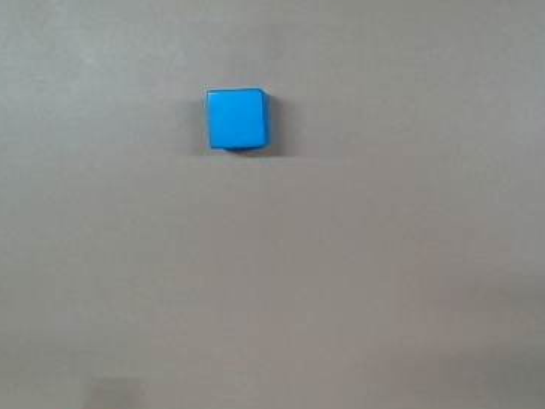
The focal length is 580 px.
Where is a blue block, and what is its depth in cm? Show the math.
Position in the image: (237, 113)
Edge pixels: (236, 90), (239, 149)
Apparent size = sqrt((239 - 236)**2 + (149 - 90)**2) = 59 px
Real size ~ 5.0 cm
Distance = focal length * real size / apparent size = 580 * 5.0 / 59 = 49.2 cm
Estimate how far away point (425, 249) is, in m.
0.576
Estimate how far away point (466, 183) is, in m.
0.562
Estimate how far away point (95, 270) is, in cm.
58.5
